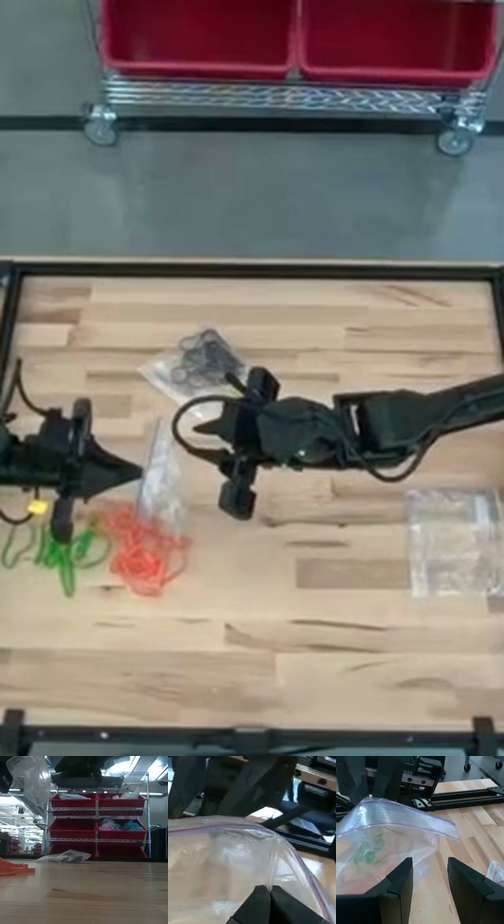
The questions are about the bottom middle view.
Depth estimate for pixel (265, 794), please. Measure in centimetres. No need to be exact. 20 centimetres
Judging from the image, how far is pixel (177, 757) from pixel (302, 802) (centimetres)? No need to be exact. 11 centimetres
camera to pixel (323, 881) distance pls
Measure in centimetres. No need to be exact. 61 centimetres
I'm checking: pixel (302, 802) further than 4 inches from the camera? yes
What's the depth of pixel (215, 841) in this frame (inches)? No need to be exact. 7 inches
